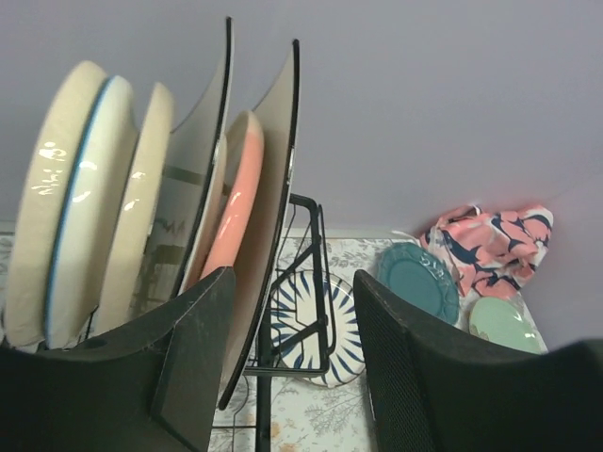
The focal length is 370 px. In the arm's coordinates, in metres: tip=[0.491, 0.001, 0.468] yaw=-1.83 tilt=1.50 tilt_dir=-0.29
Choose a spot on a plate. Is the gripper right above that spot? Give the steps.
Plate: pixel (279, 169)
Where the gripper would land: (251, 317)
Offset right in the image ≈ 0.000 m
Offset up in the image ≈ 0.077 m
Image right, in the arm's axes = (cos(yaw), sin(yaw)) = (cos(-1.83), sin(-1.83)) = (-0.256, -0.967)
Image up, in the arm's axes = (-sin(yaw), cos(yaw)) = (0.967, -0.256)
Move = offset right × image right + offset up × image up = 0.000 × (-0.256, -0.967) + 0.077 × (0.967, -0.256) = (0.074, -0.020) m
Goal = tip + move = (0.491, 0.001) + (0.074, -0.020) = (0.565, -0.019) m
Length of the move = √(0.074² + (-0.020)²) = 0.077 m
Lined up (within 0.02 m)? 0.077 ≥ 0.02, so no
